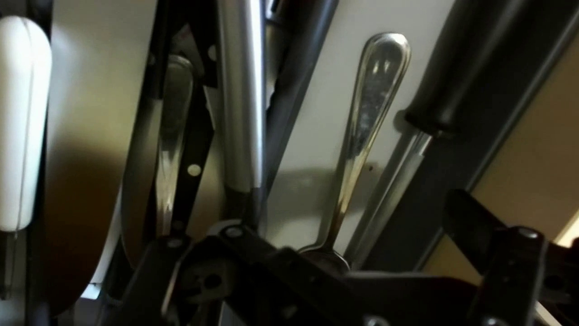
So which is further, the ladle seen at (x=242, y=103) or the black riveted handle seen at (x=189, y=189)?
(A) the black riveted handle
(B) the ladle
Answer: (A) the black riveted handle
Distance, point (x=437, y=98) to the black riveted handle seen at (x=189, y=189)?
(A) 152 millimetres
(B) 40 millimetres
(C) 78 millimetres
(D) 298 millimetres
Answer: (A) 152 millimetres
Is point (x=437, y=98) nearer to the camera than point (x=334, y=258), or the other way round?
(A) point (x=334, y=258)
(B) point (x=437, y=98)
Answer: (B) point (x=437, y=98)
Which object has the greater depth, point (x=25, y=163) or point (x=315, y=242)?
(A) point (x=315, y=242)
(B) point (x=25, y=163)
Answer: (A) point (x=315, y=242)
Under 150 millimetres from the camera, point (x=476, y=302)?
(A) No
(B) Yes
Answer: (B) Yes
Please give distance of point (x=221, y=133) from the ladle seen at (x=242, y=103).
(A) 29 millimetres
(B) 60 millimetres
Answer: (A) 29 millimetres
Give an estimate of the distance between point (x=476, y=302) and point (x=315, y=242).
(A) 172 millimetres
(B) 43 millimetres
(C) 86 millimetres
Answer: (A) 172 millimetres
